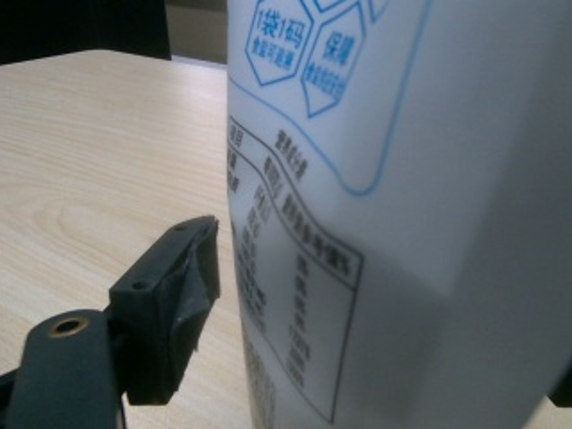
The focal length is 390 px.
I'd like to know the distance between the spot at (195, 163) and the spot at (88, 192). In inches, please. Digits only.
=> 3.0
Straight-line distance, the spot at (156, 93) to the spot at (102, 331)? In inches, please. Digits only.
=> 16.4
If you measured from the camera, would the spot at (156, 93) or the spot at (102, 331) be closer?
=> spot at (102, 331)
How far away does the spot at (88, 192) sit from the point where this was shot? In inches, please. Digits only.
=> 10.5
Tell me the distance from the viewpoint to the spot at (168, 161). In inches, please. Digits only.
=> 12.0
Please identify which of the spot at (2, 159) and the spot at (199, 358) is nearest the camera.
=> spot at (199, 358)
